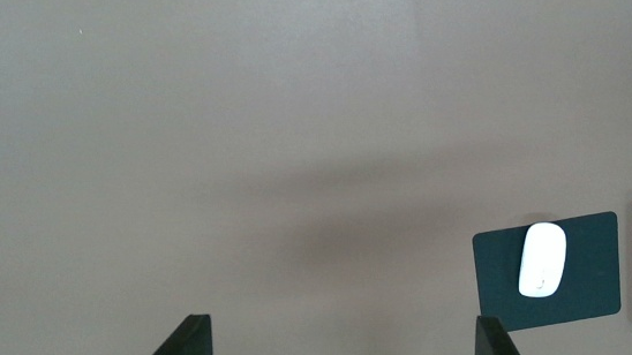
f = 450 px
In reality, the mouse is 5.9 cm wide.
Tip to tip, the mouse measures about 11.1 cm.
